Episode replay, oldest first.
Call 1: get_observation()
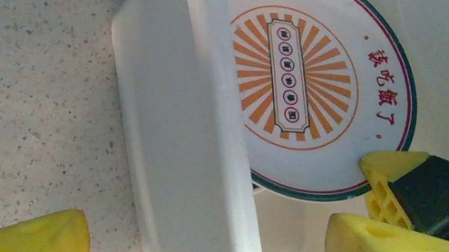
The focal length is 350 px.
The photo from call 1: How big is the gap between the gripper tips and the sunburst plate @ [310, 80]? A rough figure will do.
19 centimetres.
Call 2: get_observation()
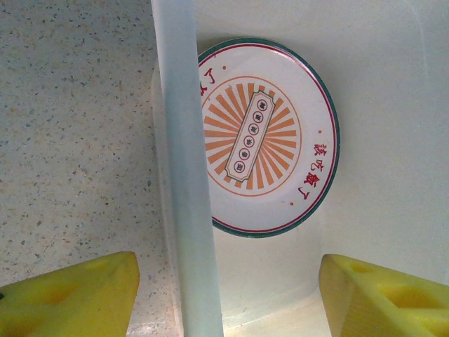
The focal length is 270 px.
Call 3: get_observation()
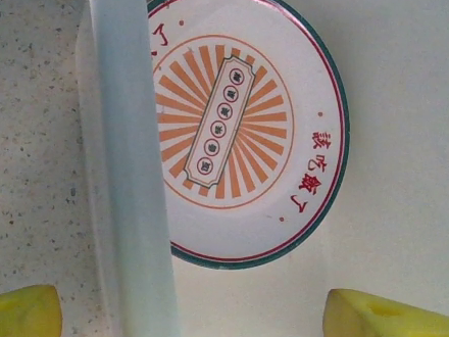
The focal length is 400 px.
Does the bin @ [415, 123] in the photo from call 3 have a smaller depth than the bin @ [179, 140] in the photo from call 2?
No.
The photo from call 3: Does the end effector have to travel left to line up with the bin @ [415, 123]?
No.
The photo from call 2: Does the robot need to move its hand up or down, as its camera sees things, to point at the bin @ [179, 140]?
Up.
